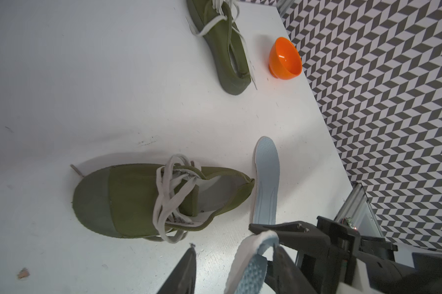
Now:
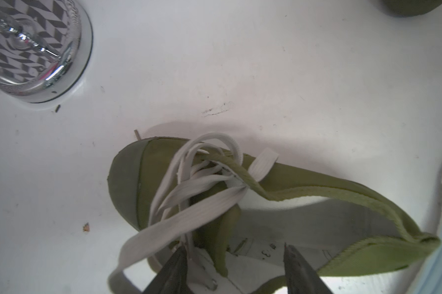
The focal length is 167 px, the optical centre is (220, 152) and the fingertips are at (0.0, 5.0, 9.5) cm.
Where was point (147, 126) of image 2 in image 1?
[83, 160]
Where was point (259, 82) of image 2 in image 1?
[172, 123]
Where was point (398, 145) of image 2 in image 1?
[239, 150]
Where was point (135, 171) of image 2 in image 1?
[105, 192]
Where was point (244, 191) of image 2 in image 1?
[195, 179]
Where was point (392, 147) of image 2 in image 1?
[237, 151]
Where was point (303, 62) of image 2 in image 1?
[194, 112]
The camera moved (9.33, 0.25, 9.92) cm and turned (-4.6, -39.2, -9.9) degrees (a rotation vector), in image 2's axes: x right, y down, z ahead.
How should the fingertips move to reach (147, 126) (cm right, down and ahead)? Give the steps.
Same point in image 1: (83, 160)
Lens distortion: small
With the camera's turn undone = (83, 160) rotated by (4.6, 39.2, 9.9) degrees = (220, 136)
Parallax in x = 220 − 147 = 73 px
Pixels from centre = 220 − 220 = 0 px
Depth = (focal length × move right − pixels from centre × move ahead) ÷ parallax = (167 × 9.33 − 0 × 9.92) ÷ 73 = (1558.11 − 0) ÷ 73 = 1558.11 ÷ 73 = 21.3 cm
Right of the camera ≈ -9.4 cm
Down from the camera ≈ -3.1 cm
From the fingertips = (right, down, depth) − fingertips = (-9.4, -3.1, 21.3) − (0.0, 5.0, 9.5) = (-9.4, -8.1, 11.8) cm
Would closing now pinch that exact spot? no
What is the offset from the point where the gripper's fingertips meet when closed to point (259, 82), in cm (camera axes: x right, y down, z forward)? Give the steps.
Same point in image 1: (172, 123)
Lens distortion: small
With the camera's turn undone = (172, 123) rotated by (4.6, 39.2, 9.9) degrees = (299, 109)
Parallax in x = 299 − 259 = 40 px
Pixels from centre = 299 − 220 = 79 px
Depth = (focal length × move right − pixels from centre × move ahead) ÷ parallax = (167 × 9.33 − 79 × 9.92) ÷ 40 = (1558.11 − 783.68) ÷ 40 = 774.43 ÷ 40 = 19.4 cm
Right of the camera ≈ 4.5 cm
Down from the camera ≈ -7.7 cm
From the fingertips = (right, down, depth) − fingertips = (4.5, -7.7, 19.4) − (0.0, 5.0, 9.5) = (4.5, -12.7, 9.9) cm
Would closing now pinch that exact spot? no
